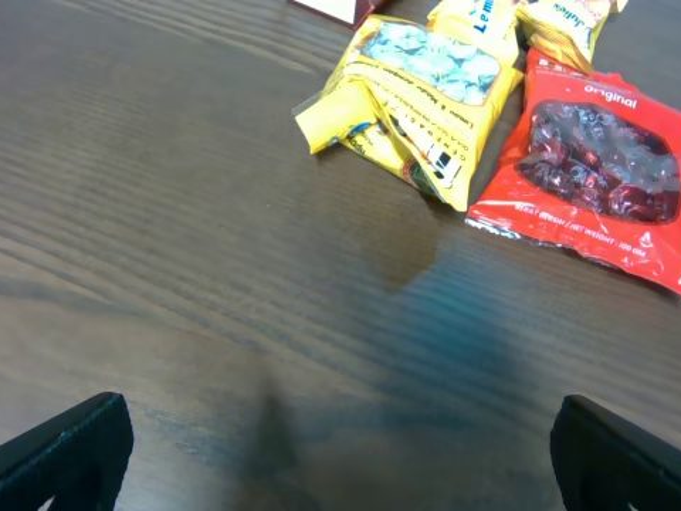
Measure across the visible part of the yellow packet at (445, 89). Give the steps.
True size ≈ 9.0 cm
Opposite edges: (346, 51), (499, 111)
Size in pixels = √((499 - 346)² + (111 - 51)²) = 164 px
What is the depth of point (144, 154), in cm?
24.3
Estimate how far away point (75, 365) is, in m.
0.18
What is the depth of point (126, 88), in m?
0.27
